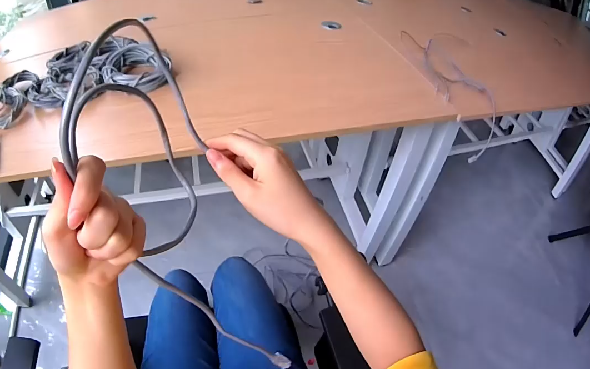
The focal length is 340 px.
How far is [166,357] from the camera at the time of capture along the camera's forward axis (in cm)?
52.4

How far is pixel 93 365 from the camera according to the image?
0.23 meters

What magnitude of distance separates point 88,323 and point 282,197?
0.20 metres

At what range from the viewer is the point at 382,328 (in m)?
0.31

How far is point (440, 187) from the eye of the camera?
5.345 feet

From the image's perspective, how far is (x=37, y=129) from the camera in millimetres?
584

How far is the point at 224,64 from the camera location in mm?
795

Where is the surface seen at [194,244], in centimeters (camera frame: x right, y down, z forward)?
(-35.2, 22.0, 117.6)

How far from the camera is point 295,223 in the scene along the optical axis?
11.38 inches

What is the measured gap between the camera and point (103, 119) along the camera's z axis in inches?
25.24

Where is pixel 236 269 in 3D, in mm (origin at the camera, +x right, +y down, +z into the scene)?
(-112, 170, 663)

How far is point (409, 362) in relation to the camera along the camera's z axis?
287 mm

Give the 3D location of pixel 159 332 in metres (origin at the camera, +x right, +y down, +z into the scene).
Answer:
(-0.235, 0.282, 0.558)
